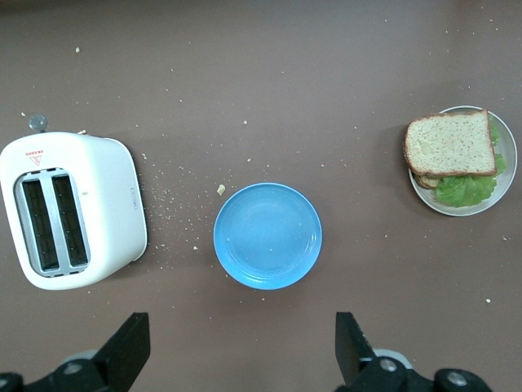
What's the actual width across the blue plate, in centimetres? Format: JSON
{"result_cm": 19.7}
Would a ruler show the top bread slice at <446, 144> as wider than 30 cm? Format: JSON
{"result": false}
